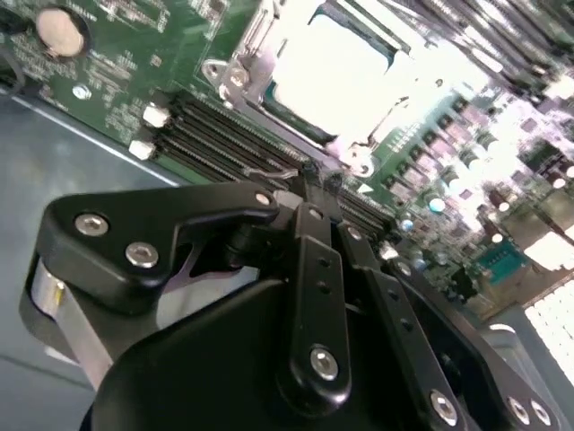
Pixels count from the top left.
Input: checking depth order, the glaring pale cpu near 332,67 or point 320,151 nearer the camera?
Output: glaring pale cpu near 332,67
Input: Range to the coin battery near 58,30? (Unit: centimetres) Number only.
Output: 16
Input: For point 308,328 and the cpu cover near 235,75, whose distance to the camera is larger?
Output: cpu cover near 235,75
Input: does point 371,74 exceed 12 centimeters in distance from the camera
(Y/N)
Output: Y.
